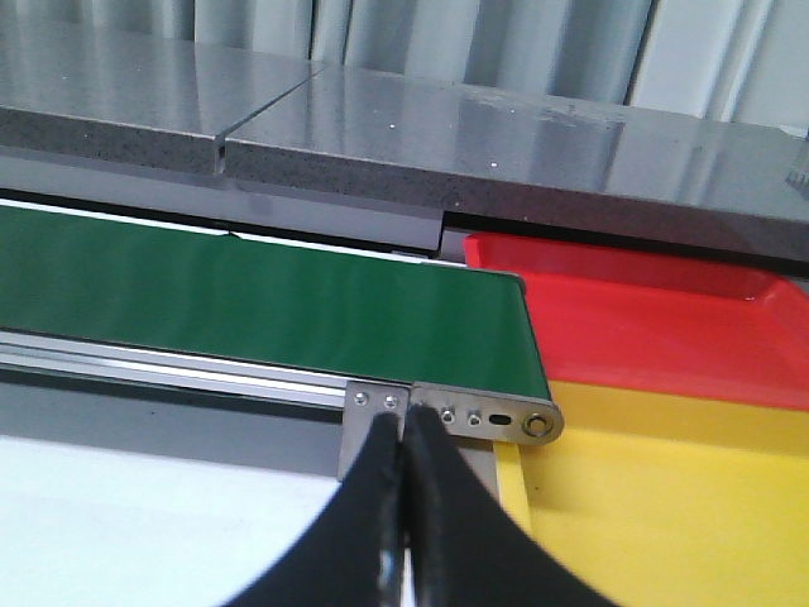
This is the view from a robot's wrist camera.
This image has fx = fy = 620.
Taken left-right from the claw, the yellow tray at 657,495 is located 0.146 m right.
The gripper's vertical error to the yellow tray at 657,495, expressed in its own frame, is 0.171 m down.
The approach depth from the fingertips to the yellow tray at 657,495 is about 0.205 m.
